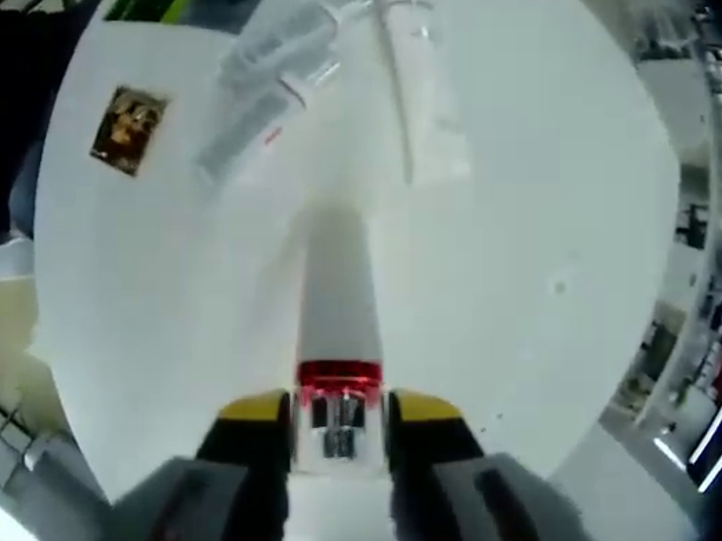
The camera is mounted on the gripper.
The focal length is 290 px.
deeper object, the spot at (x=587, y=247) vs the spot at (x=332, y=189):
the spot at (x=587, y=247)
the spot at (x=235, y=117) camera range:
6 in
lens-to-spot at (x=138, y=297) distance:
8 in
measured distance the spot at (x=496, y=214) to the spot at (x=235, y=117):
9 in
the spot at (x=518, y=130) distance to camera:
9 in
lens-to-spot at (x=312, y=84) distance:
6 in
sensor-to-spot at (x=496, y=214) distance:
10 in
